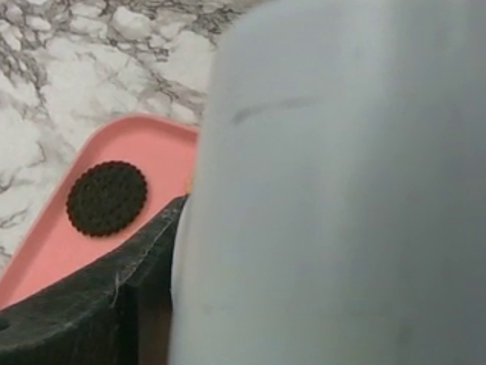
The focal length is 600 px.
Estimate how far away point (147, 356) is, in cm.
9.2
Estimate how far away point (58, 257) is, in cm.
34.9
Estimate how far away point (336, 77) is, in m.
0.087
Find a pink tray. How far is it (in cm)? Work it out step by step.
Location: (158, 145)
Edges: (0, 277), (184, 125)
Size in the image = sqrt((184 - 0)^2 + (277 - 125)^2) = 239 px
Real size: about 13.6 cm
Depth = focal length * real size / size in the image = 600 * 13.6 / 239 = 34.1 cm
